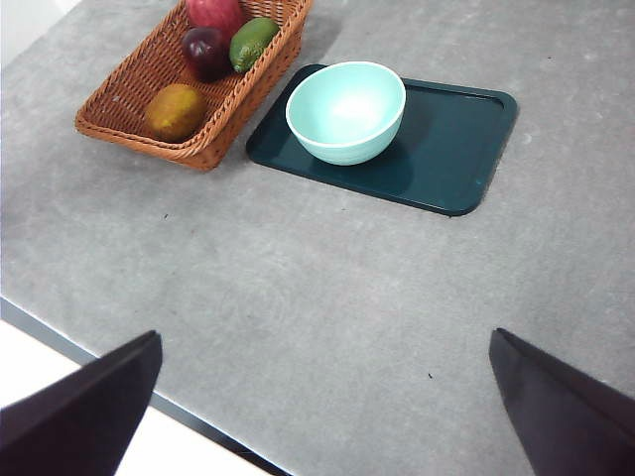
You point straight at the yellow-brown fruit at <175, 112> after moving 0.17 m to the left and 0.02 m up.
Centering the claw on the mint-green bowl at <345, 110> means moving it 0.02 m to the right and 0.02 m up.
The side offset from the fingertips to the dark rectangular tray at <450, 149> works out to 0.13 m to the right.
The remaining forward travel before the fingers are even with the mint-green bowl at <345, 110> is 0.41 m.
For the fingertips to be even with the dark rectangular tray at <450, 149>, the arm must advance 0.35 m.
The gripper's remaining advance to be level with the yellow-brown fruit at <175, 112> is 0.41 m.
